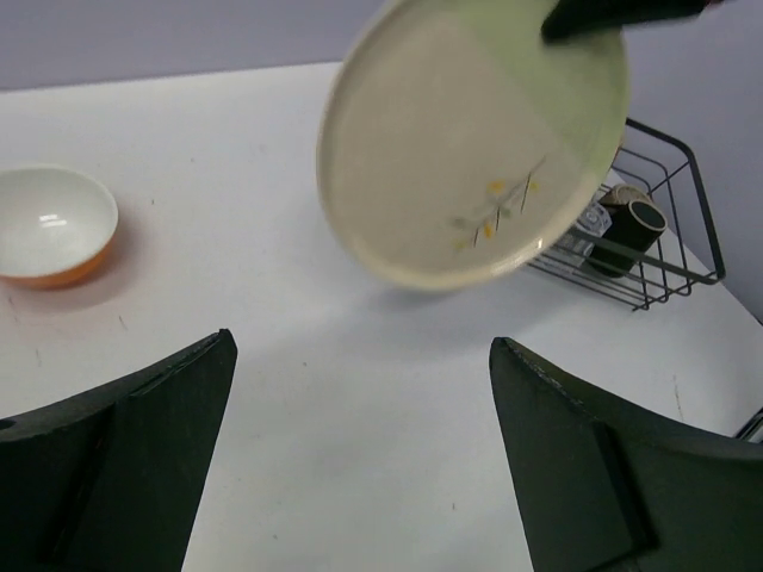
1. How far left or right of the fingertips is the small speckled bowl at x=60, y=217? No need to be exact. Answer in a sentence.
My estimate is 284 mm left.
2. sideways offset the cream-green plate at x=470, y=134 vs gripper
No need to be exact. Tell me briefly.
Roughly 59 mm right for the cream-green plate at x=470, y=134.
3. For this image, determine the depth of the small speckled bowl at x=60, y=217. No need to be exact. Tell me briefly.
Close to 414 mm.
